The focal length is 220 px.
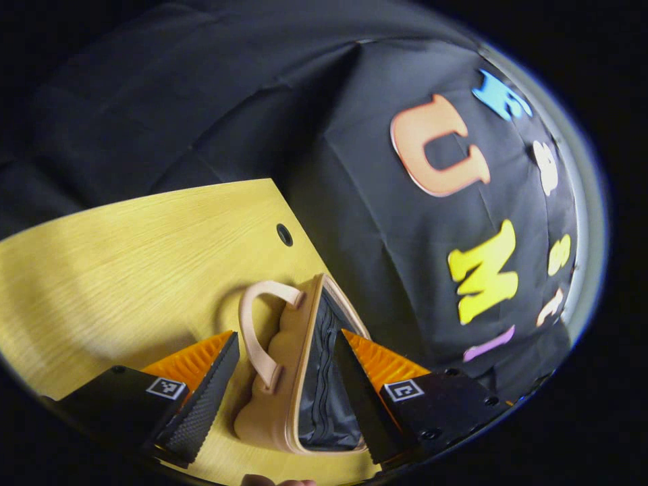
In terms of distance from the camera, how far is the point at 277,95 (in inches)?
14.95

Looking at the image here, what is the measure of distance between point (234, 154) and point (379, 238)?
435 millimetres

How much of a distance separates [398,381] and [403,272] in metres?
0.513

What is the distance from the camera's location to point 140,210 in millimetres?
128

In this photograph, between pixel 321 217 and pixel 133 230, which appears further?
pixel 321 217

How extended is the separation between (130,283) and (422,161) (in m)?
0.582

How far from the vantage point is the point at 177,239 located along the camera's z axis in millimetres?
161

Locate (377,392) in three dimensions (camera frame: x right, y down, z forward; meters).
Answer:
(0.026, 0.072, 0.069)

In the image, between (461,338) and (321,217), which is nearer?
(321,217)

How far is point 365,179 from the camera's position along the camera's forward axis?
1.554 ft

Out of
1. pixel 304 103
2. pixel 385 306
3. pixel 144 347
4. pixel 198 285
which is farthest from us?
pixel 385 306

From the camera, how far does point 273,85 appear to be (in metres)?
0.353

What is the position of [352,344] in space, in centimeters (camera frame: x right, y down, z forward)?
(2.0, 7.2, 12.1)

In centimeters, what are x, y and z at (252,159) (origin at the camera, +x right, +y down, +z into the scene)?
(-17.1, -23.6, 47.2)

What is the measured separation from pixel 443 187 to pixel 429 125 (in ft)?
0.614

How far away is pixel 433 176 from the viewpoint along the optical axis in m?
0.467

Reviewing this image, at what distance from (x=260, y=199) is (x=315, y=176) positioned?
0.170 metres

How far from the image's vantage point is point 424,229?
1.669ft

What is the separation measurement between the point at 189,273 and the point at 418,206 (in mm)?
501

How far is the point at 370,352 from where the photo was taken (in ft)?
0.357

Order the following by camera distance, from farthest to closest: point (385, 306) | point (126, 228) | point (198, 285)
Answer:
point (385, 306), point (198, 285), point (126, 228)

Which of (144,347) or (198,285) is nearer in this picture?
(144,347)

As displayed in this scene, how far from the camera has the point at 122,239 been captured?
0.343 feet
